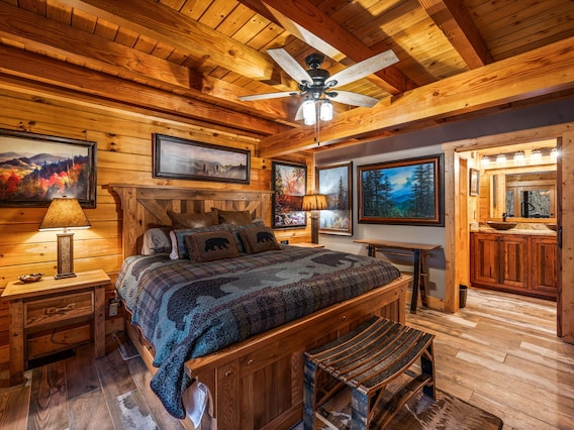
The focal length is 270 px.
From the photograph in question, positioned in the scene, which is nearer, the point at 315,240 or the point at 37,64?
the point at 37,64

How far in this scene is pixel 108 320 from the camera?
2.76m

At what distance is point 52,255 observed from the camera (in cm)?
246

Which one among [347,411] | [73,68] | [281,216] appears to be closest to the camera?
[347,411]

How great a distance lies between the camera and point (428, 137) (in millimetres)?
3794

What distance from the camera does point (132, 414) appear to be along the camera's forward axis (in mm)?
1702

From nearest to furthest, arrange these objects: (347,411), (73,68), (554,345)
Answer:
1. (347,411)
2. (73,68)
3. (554,345)

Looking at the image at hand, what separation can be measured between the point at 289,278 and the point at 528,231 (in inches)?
174

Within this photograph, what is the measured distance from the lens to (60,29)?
179 centimetres

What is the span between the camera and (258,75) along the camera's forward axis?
2305mm

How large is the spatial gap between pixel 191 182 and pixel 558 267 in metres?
4.18

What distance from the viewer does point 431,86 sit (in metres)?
2.44

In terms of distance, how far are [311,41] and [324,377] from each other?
2205 mm

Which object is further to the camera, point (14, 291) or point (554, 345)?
point (554, 345)

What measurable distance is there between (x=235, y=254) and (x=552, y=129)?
348cm

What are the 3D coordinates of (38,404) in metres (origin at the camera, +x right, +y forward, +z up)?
(-1.68, 1.76, -1.28)

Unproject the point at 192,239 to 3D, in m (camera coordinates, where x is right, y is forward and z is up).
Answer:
(-0.89, 2.51, -0.23)

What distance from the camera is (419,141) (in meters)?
3.88

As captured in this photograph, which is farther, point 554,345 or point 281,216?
point 281,216

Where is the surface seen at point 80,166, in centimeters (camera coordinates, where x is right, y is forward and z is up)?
(-205, 259, 48)

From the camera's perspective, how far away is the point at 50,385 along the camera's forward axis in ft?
6.42

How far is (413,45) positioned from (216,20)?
5.00 ft

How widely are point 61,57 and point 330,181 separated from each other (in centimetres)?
385
